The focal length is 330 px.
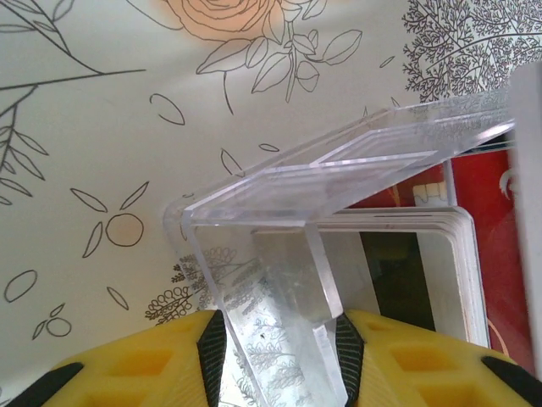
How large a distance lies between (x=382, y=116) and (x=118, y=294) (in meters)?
0.109

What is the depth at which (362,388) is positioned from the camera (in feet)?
0.228

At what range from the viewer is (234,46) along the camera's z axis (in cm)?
9.6

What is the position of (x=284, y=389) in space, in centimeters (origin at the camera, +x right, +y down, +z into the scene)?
(0.4, 6.4, 11.4)

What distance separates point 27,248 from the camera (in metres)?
0.077

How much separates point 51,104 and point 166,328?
5.9 cm

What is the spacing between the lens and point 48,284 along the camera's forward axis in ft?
0.262

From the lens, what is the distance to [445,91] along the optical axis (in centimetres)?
14.6

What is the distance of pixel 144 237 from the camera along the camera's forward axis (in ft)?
0.294

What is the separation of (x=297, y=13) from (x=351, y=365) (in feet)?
0.337

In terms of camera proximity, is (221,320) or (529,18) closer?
(221,320)

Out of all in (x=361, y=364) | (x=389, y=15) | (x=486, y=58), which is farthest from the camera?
(x=486, y=58)

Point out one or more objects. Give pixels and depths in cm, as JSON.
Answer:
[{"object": "floral-printed table", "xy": [102, 127], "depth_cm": 8.2}]

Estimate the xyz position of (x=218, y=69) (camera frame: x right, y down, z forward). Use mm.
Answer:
(-16, -39, 94)

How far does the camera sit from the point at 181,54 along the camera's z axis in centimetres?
8.9

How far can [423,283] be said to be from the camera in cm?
7.2

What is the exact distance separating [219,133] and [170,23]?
31 millimetres

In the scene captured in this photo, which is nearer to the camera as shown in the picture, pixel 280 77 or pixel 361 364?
pixel 361 364
